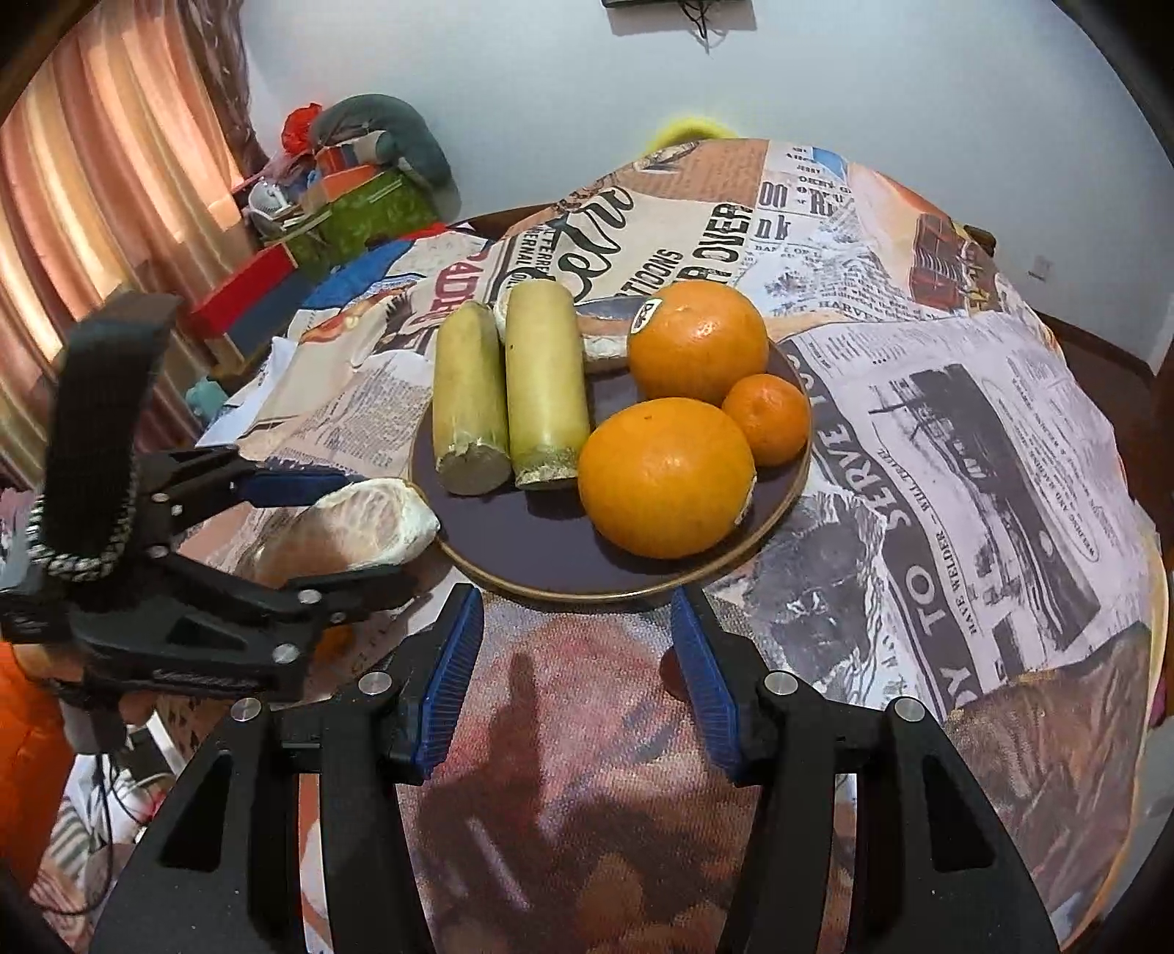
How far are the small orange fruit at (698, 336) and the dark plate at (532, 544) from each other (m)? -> 0.110
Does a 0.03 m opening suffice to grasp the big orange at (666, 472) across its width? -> No
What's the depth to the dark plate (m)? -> 0.184
